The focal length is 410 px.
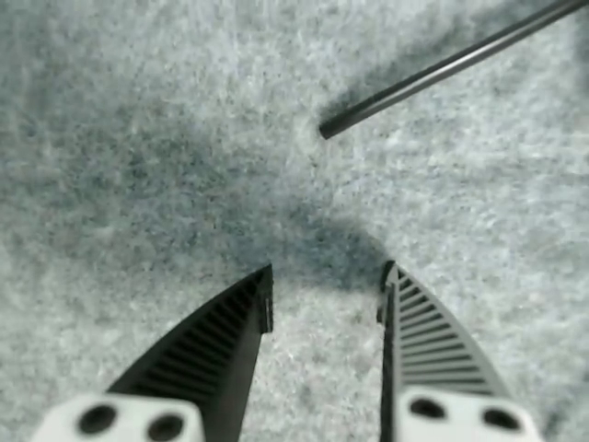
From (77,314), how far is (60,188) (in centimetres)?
3.9

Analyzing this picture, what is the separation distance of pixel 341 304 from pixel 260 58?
2.88 inches

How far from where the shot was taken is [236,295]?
0.363 ft

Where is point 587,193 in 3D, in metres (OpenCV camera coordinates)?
(0.080, -0.007, 0.114)

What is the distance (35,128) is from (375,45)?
0.096 m

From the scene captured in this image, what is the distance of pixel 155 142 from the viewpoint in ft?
0.383

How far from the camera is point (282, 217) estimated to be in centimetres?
12.0

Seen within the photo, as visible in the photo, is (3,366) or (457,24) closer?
(457,24)

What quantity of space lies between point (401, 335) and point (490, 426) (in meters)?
0.026

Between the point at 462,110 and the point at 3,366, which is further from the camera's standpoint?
the point at 3,366

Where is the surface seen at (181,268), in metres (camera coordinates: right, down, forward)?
(-0.033, 0.014, 0.124)

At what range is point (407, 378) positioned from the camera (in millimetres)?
80

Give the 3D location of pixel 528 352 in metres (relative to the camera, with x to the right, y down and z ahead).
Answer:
(0.071, 0.040, 0.126)

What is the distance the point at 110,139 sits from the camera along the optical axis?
0.117 m

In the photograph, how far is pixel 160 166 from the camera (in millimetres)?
118

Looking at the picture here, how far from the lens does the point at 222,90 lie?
11.2cm

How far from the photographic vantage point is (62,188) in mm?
121

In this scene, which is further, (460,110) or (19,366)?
(19,366)

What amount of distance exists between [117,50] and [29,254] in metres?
0.066

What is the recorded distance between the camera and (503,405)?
72 mm

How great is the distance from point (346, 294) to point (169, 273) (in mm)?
53
